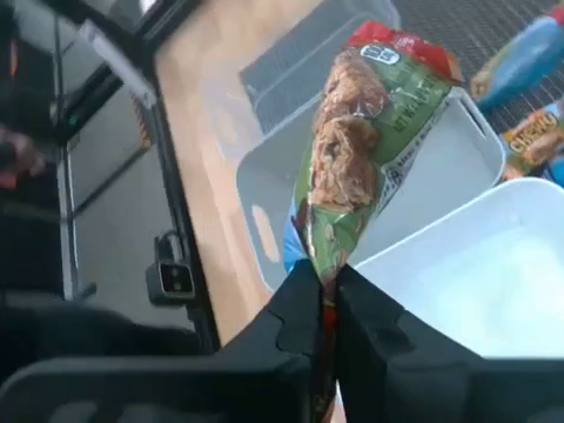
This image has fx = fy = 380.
estimated depth of the surface at <109, 123> ... 678 mm
depth at the surface at <324, 183> ... 78 mm
distance the surface at <465, 155> to the surface at <481, 152> ... 13 mm
true distance the surface at <109, 123> to the surface at <324, 183> ... 693 mm
the surface at <465, 155> distance from lens ... 302 mm
Euclidean the surface at <233, 156>–the surface at <497, 267> ... 313 mm
distance camera to the surface at <497, 267> ... 273 mm
the surface at <378, 154> depth estimate ... 78 mm
